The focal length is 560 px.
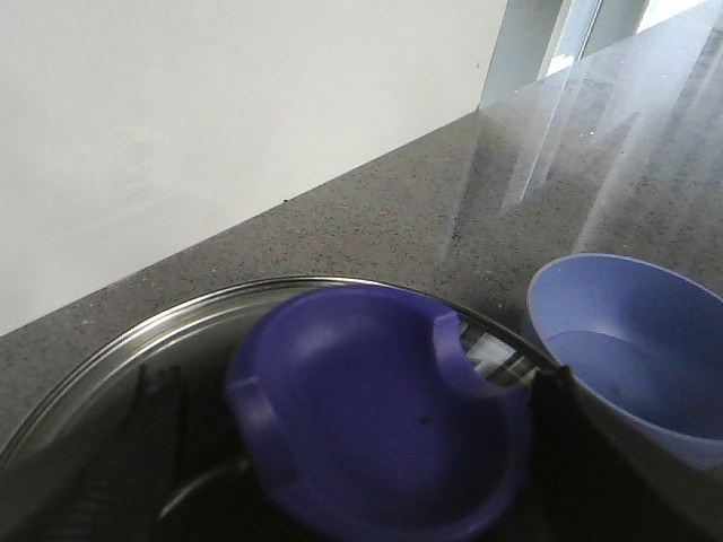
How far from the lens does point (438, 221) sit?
0.524 meters

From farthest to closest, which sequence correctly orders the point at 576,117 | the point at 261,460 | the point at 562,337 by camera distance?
the point at 576,117 → the point at 562,337 → the point at 261,460

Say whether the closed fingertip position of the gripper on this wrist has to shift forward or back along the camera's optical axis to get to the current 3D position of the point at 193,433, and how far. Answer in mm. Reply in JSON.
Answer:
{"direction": "forward", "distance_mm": 53}

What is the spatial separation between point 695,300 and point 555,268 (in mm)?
96

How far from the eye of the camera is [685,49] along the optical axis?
1171mm

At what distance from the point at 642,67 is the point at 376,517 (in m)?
1.115

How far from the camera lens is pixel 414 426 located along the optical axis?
116 millimetres

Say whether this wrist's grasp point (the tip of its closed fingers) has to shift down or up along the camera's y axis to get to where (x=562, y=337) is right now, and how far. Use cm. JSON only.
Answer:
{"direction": "down", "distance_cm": 2.9}

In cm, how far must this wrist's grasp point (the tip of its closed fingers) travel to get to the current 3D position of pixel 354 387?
0.6

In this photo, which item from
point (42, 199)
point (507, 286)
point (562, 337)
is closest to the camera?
point (42, 199)

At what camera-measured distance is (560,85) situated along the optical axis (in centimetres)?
87.9

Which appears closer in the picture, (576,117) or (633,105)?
(576,117)

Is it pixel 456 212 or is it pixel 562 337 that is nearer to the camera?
pixel 562 337

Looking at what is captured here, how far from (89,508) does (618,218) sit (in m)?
0.584

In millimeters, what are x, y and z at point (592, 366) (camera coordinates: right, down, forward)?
(155, 79, 378)

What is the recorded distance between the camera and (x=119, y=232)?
1.251 feet

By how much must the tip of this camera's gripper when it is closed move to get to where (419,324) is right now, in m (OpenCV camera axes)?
(0.014, -0.015, 0.015)

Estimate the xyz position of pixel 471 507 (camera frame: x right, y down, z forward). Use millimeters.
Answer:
(20, 46, 100)

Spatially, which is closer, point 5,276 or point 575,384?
point 575,384

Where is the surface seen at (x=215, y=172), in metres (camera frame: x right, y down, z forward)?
(-0.112, -0.058, 0.426)

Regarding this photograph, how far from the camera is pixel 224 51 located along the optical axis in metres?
0.377

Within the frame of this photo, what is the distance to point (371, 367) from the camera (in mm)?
126

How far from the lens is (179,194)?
0.408m

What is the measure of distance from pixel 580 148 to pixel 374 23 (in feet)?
1.120

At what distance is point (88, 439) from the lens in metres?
0.081

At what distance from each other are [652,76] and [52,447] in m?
1.107

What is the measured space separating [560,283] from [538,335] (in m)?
0.079
